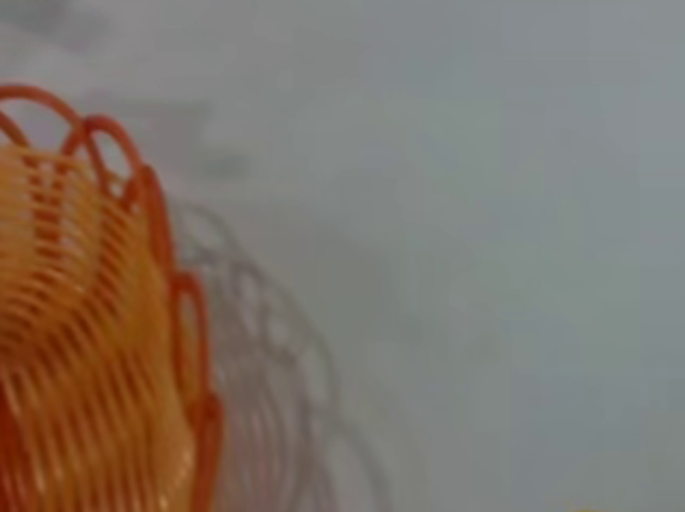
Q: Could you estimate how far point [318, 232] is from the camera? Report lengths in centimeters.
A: 32.2 cm
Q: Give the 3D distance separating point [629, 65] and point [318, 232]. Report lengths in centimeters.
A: 8.9 cm
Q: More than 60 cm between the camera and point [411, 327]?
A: No
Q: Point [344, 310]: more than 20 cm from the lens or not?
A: Yes
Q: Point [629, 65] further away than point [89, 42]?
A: No
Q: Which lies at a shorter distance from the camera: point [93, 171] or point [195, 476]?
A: Point [195, 476]
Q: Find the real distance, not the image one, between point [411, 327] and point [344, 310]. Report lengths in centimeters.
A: 1.8 cm
